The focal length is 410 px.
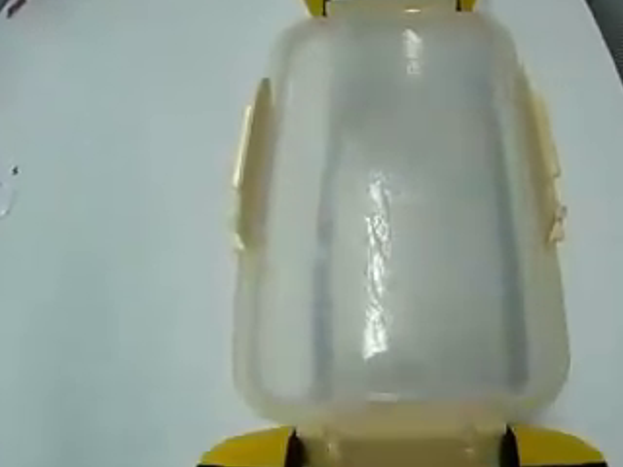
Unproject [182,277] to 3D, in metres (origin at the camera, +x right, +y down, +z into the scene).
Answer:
(-0.086, 0.028, 0.262)

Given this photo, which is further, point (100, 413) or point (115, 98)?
point (115, 98)

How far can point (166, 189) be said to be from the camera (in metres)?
0.294

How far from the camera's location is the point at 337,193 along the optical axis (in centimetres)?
16.9

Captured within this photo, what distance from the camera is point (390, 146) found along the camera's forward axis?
0.552 ft

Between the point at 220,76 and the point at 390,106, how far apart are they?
204 mm

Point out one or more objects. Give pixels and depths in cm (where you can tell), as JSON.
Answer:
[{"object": "white table", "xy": [59, 253]}, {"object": "yellow end latch", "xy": [400, 452], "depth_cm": 10.2}, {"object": "clear plastic food container", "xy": [390, 215]}]

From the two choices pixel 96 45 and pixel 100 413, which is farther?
pixel 96 45

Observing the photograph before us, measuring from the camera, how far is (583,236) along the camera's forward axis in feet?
0.644

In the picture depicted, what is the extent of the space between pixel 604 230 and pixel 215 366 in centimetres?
24.3

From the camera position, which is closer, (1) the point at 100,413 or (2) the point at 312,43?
(2) the point at 312,43

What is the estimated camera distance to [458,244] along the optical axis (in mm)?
154

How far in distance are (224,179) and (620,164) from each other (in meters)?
0.262

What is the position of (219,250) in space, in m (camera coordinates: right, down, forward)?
(-0.060, 0.010, 0.261)

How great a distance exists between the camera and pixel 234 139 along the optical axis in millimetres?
292

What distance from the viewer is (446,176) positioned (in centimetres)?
16.0

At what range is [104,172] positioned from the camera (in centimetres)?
32.6

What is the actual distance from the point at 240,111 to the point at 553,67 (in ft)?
0.768
